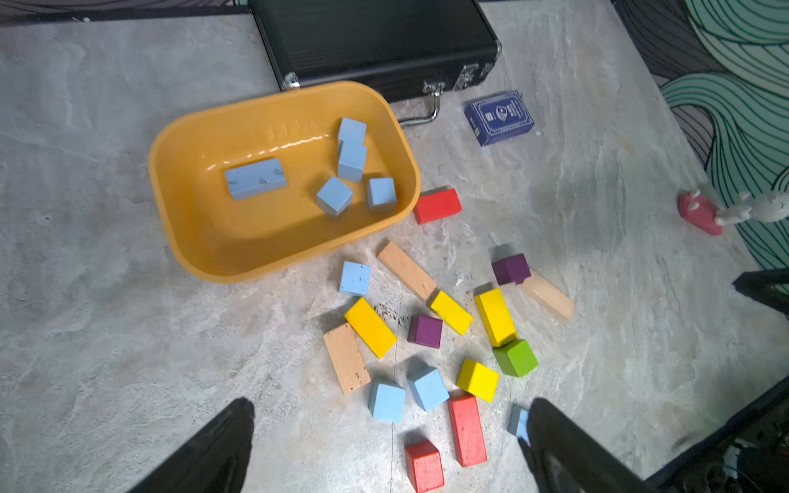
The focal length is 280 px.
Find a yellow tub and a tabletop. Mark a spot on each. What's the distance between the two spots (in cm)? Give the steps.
Yellow tub: pixel (282, 265), depth ≈ 25.1 cm
Tabletop: pixel (128, 342), depth ≈ 26.9 cm
Gap in the image plane ≈ 17.2 cm
Depth gap = 26.9 − 25.1 = 1.8 cm
Straight-line distance = √(gap in the image plane² + depth gap²) = √(17.2² + 1.8²) = 17.3 cm
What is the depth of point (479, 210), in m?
0.385
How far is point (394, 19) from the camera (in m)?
0.350
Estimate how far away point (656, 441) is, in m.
0.355
